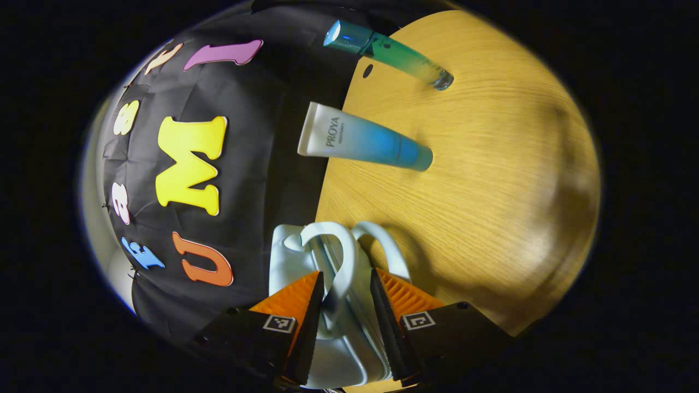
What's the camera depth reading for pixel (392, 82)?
That's 25.9cm.

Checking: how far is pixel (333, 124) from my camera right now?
Somewhere near 11.5cm.

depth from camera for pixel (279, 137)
Its depth is about 46.0cm.

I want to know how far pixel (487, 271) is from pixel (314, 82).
Approximately 63.0cm.

